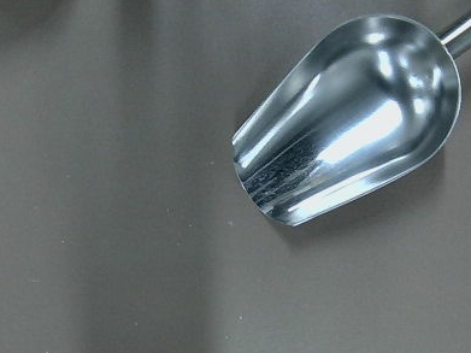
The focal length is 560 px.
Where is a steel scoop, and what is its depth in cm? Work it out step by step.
Pixel: (365, 109)
Opposite edges: (370, 16), (456, 116)
Size in pixels = sqrt((456 - 370)^2 + (116 - 16)^2) = 132 px
Real size ≈ 7.8 cm
Depth = focal length * real size / size in pixels = 560 * 7.8 / 132 = 33.1 cm
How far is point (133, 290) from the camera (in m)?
0.37
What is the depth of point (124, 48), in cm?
37.5
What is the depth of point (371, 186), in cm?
34.3
